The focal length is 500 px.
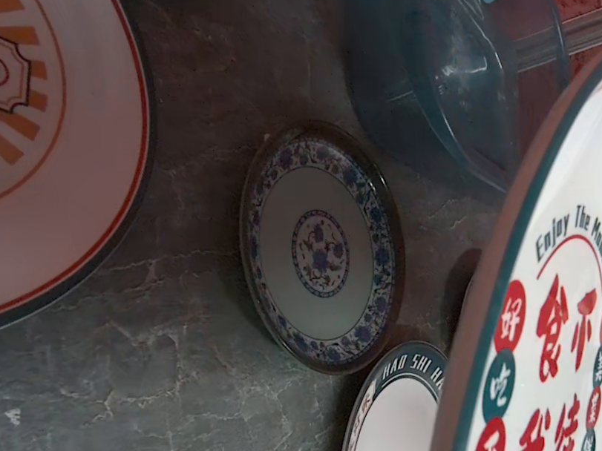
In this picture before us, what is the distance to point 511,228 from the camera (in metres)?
0.082

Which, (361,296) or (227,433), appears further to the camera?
(361,296)

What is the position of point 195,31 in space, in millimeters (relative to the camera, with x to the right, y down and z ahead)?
(-51, -95, 301)

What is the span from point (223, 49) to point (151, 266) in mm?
126

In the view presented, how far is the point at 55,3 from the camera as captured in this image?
245 millimetres

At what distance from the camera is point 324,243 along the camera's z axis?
34.0 centimetres

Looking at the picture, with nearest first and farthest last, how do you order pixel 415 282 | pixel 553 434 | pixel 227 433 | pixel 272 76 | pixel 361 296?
1. pixel 553 434
2. pixel 227 433
3. pixel 272 76
4. pixel 361 296
5. pixel 415 282

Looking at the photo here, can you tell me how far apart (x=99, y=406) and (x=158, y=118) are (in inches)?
5.10

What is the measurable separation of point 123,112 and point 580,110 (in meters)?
0.202

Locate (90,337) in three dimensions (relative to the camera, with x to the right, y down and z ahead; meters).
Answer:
(-0.085, 0.046, 0.235)

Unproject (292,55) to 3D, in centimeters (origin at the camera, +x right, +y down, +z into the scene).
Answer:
(-0.1, -10.2, 35.2)

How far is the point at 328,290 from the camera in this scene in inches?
13.23

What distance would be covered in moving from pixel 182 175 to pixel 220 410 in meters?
0.115

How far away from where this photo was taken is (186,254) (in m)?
0.273

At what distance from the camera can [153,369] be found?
250 mm

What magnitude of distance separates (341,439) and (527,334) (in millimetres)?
237

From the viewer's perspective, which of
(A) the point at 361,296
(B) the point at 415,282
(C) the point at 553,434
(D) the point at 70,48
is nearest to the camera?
(C) the point at 553,434

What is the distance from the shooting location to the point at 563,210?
12.5 centimetres

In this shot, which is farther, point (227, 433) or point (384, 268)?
point (384, 268)

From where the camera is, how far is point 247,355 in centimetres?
28.7

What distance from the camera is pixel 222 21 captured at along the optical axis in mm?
314

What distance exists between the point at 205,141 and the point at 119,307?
9.4 cm
